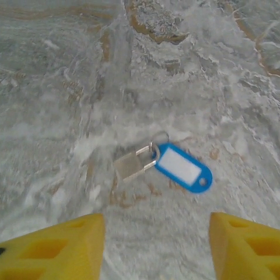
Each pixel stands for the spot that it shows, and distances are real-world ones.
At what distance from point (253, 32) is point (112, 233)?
18.7 centimetres

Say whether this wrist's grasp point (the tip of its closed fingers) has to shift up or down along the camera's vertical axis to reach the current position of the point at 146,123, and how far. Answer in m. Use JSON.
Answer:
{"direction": "up", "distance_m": 0.047}

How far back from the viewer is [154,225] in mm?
168

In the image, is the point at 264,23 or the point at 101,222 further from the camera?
the point at 264,23

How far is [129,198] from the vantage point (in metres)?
0.17

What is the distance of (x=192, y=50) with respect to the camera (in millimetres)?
172

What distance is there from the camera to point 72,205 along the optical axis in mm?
168

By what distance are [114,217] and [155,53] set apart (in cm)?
12.5

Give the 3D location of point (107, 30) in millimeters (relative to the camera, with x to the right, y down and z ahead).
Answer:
(-24, -82, 172)

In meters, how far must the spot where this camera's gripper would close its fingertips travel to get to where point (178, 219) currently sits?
0.08

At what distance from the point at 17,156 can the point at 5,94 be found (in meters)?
0.05

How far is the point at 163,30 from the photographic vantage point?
17.2 centimetres

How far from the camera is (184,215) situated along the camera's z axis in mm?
168

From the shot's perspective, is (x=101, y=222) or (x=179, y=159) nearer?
(x=101, y=222)

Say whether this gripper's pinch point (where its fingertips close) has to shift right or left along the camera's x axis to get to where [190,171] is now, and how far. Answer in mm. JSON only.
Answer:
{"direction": "right", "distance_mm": 31}

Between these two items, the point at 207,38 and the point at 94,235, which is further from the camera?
the point at 207,38

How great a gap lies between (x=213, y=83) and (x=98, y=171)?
0.11 metres

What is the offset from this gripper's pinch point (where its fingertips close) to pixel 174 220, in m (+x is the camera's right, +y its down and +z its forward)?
(0.019, 0.025, 0.075)

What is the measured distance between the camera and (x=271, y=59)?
172 millimetres

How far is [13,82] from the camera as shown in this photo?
6.70 inches

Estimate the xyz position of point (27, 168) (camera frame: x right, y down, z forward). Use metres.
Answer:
(-0.081, 0.020, 0.168)

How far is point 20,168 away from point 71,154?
38 mm

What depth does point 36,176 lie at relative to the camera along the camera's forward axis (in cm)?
16.8

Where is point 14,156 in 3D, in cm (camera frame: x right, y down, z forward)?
(-9.0, 1.2, 16.9)

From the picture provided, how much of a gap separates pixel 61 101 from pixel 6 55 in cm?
5.3
